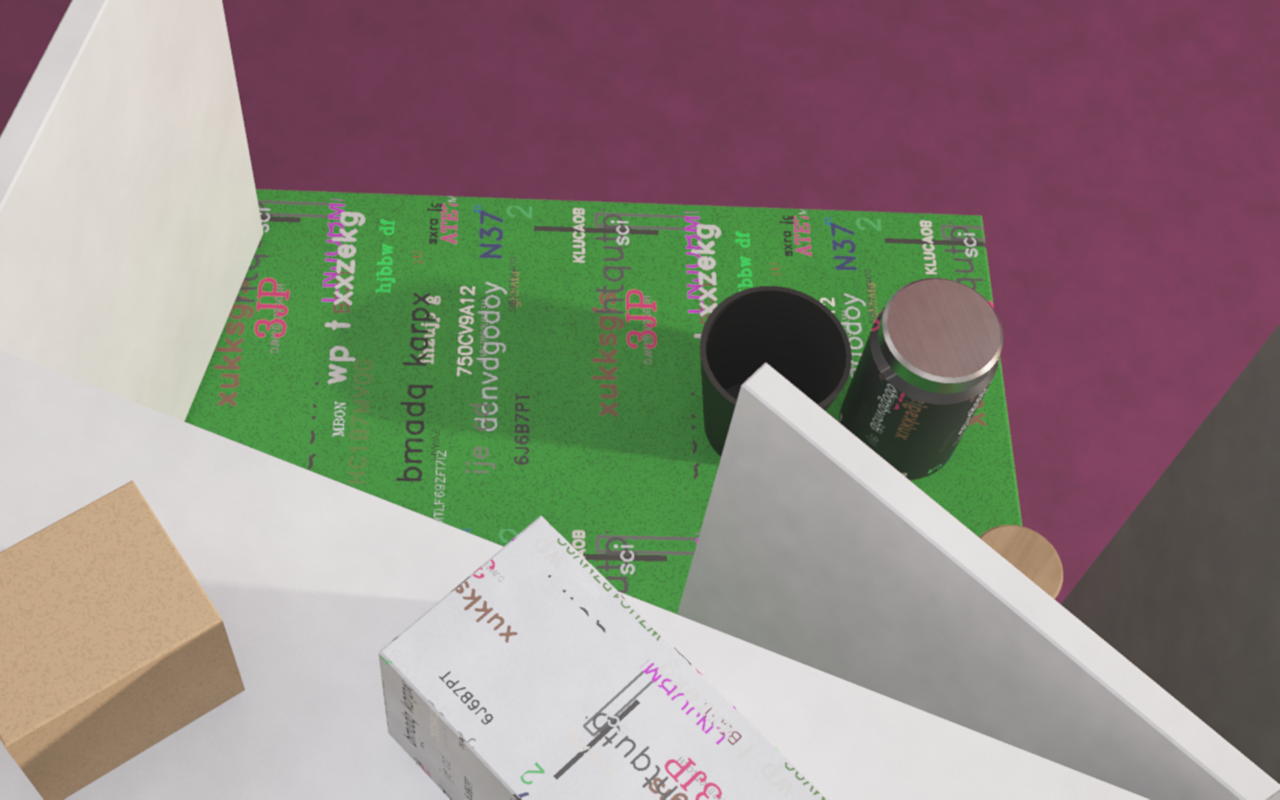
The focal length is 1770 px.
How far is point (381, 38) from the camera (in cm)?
209.0
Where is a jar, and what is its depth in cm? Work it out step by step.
Location: (923, 374)
Endpoints: (865, 344), (978, 404)
Size in the image = √((978 − 865)² + (404 − 344)²) = 128 px
Actual size ≈ 6.7 cm
Distance = focal length × actual size / size in the image = 1770 × 6.7 / 128 = 92.6 cm
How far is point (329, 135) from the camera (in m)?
2.02
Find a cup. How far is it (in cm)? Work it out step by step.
Location: (774, 340)
Endpoints: (702, 386), (842, 325)
Size in the image = √((842 − 702)² + (386 − 325)²) = 153 px
Actual size ≈ 8.6 cm
Distance = focal length × actual size / size in the image = 1770 × 8.6 / 153 = 99.5 cm
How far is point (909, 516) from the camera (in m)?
0.65
